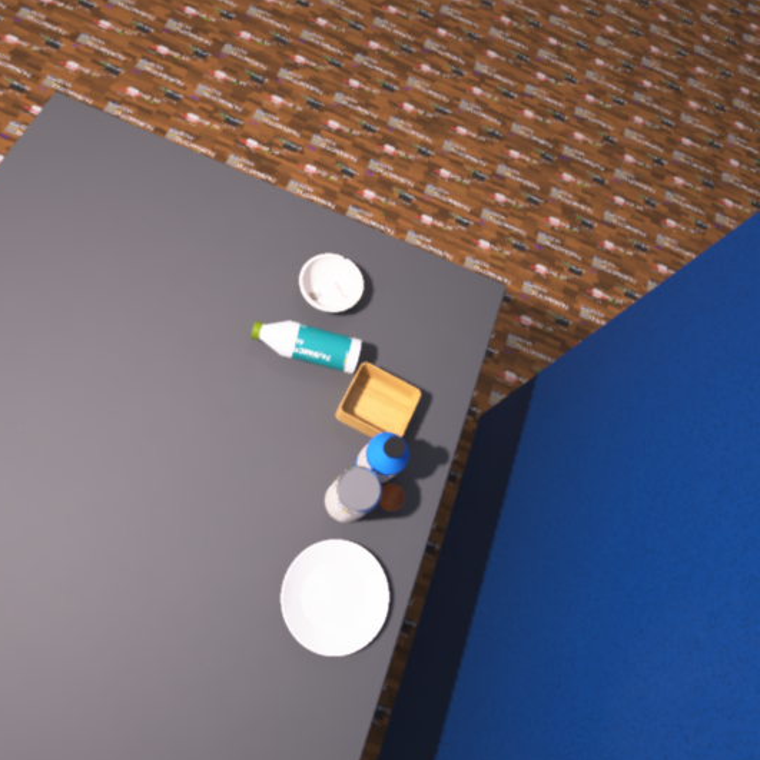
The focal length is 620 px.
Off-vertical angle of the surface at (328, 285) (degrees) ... 89 degrees
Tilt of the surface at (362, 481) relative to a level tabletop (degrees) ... 0 degrees
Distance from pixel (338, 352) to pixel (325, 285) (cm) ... 15.9 cm
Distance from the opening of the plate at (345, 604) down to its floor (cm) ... 1.5 cm
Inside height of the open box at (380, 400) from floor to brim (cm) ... 4.3 cm
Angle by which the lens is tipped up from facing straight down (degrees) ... 23 degrees
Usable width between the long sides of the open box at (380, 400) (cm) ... 9.4 cm
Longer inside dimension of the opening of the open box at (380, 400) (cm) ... 10.7 cm
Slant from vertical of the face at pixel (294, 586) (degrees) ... 63 degrees
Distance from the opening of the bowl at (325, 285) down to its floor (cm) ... 3.5 cm
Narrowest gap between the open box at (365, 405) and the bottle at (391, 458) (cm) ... 0.8 cm
